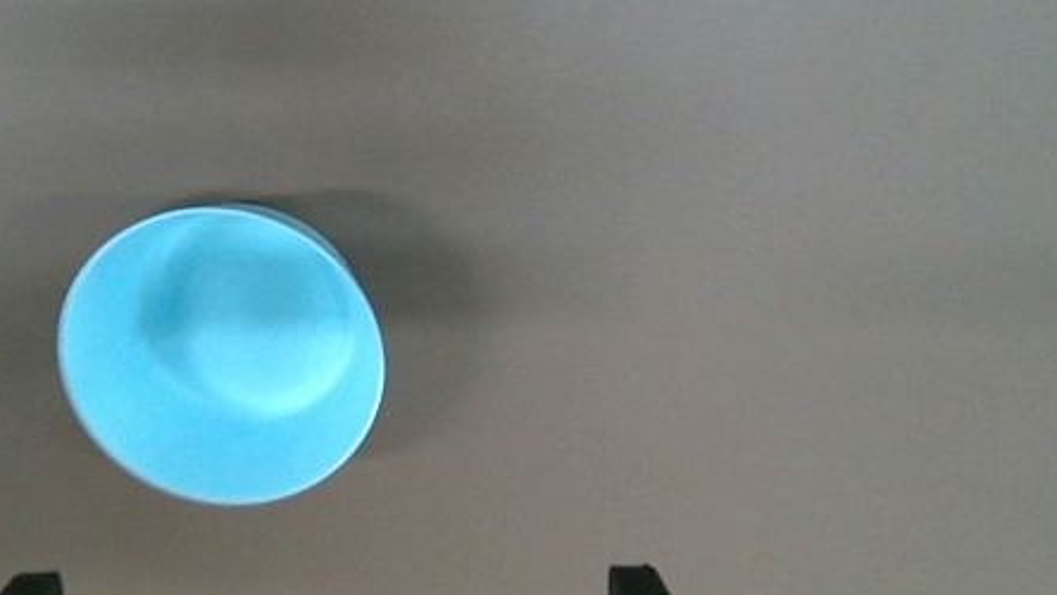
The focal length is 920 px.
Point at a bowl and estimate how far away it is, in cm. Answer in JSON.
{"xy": [222, 353], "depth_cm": 38.4}
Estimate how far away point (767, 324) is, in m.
0.372
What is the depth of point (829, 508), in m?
0.400
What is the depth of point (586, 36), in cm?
33.8
